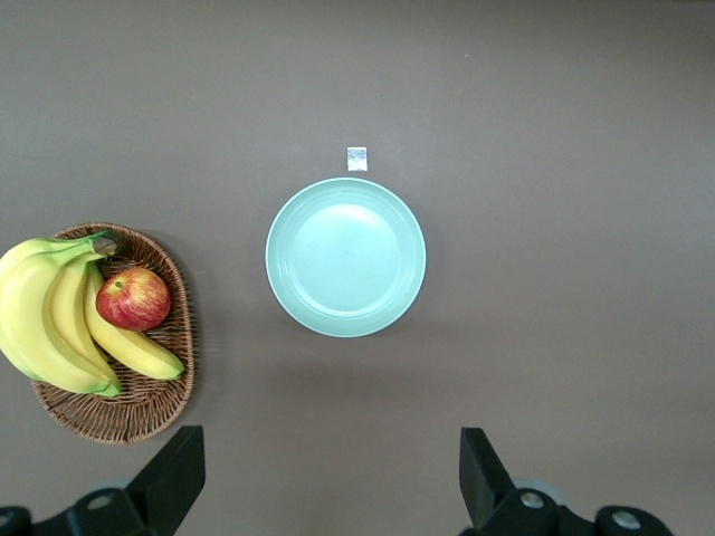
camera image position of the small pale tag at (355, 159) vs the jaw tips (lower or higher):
higher
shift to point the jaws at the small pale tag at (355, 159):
0 centimetres to the right / 17 centimetres up
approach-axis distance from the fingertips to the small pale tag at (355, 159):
40 centimetres
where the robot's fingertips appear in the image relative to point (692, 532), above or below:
above
